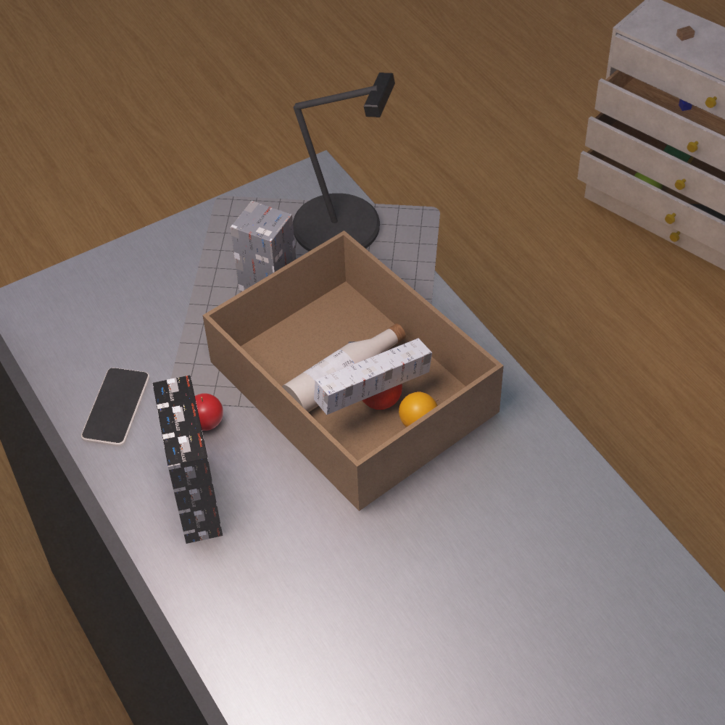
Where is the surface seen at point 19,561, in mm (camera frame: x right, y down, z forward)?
(-798, 463, 3131)

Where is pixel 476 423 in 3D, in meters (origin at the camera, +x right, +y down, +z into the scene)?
(0.186, 0.098, 2.186)

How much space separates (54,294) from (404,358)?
68.9cm

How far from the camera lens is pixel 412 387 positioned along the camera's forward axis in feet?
7.385

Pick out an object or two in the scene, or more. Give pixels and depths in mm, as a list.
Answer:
- phone (115,407): 2237 mm

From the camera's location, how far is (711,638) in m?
1.948

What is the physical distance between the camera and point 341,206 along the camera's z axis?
8.239 ft

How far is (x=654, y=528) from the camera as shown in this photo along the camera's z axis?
2.069m

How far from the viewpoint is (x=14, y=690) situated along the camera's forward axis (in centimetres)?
292.2

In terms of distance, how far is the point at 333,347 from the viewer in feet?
7.583

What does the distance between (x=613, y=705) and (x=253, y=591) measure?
550mm

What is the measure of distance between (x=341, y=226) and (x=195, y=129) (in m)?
1.745

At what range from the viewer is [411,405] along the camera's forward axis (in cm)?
214.8

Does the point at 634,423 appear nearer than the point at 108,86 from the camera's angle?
Yes

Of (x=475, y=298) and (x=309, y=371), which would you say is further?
(x=475, y=298)

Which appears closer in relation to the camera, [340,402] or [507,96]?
[340,402]

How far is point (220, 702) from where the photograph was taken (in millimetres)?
1903

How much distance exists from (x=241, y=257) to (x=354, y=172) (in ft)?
5.635
